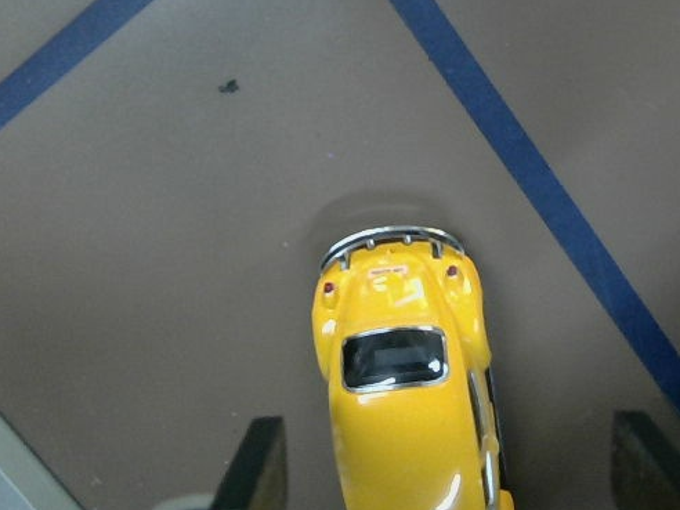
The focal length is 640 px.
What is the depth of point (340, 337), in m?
0.165
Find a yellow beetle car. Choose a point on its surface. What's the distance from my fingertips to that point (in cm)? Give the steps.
Where the fingertips would meet: at (446, 443), depth ≈ 16.0 cm
Yellow beetle car: at (402, 353), depth ≈ 16.0 cm
Forward = object depth - fingertip depth = 16.0 - 16.0 = 0.0 cm
Right of the fingertips ≈ -1.1 cm
Down from the fingertips ≈ -2.3 cm
Distance = √(forward² + right² + down²) = √(0.0² + (-1.1)² + (-2.3)²) = 2.5 cm
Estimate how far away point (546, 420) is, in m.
0.195
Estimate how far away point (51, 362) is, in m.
0.208
